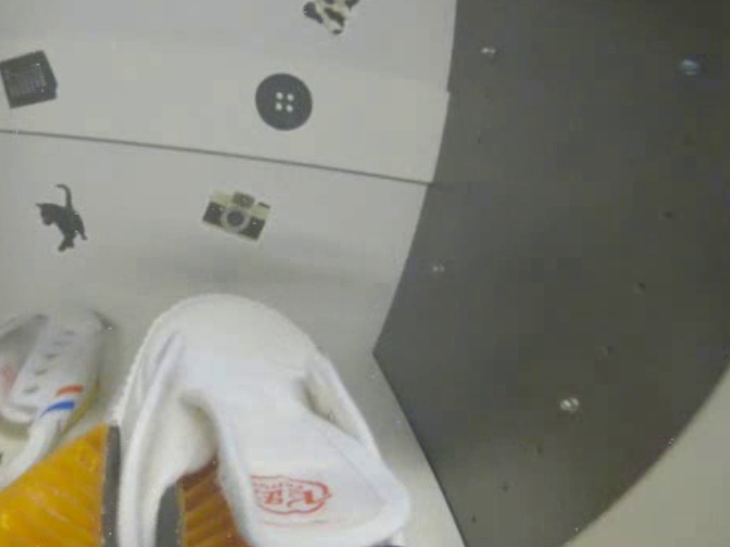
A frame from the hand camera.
Q1. Which is closer: the surface at (320,72), the surface at (18,342)?
A1. surface at (18,342)

Q2. Which is closer: the surface at (323,129), the surface at (223,13)?
A2. surface at (223,13)

Q3. How far does the camera sit from the surface at (398,13)? Measure in inches.
A3. 11.8

Q4. Looking at this photo, what's the depth of the surface at (42,159)? Measure in inches.
A4. 10.3

Q5. Estimate how far from the lens the surface at (142,207) is. Measure in inches.
A5. 11.6

